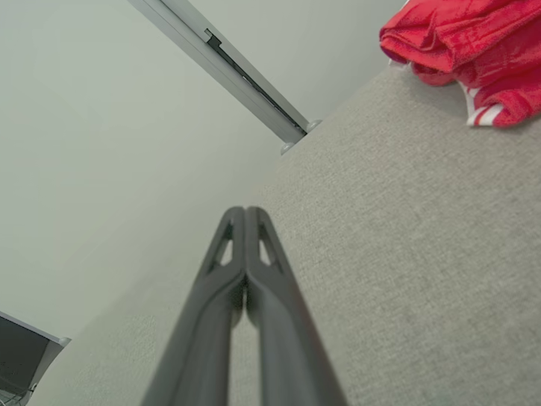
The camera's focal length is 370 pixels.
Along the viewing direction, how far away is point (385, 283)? Approx. 8.4in.
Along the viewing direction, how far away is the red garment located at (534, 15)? Approx. 7.5in.
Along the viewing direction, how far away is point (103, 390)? Approx. 15.5in.
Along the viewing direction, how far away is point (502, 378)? Approx. 5.9in.
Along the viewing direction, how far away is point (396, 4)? Approx. 23.6in.
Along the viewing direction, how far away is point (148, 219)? Approx. 33.8in.
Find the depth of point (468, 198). Approx. 8.3in.
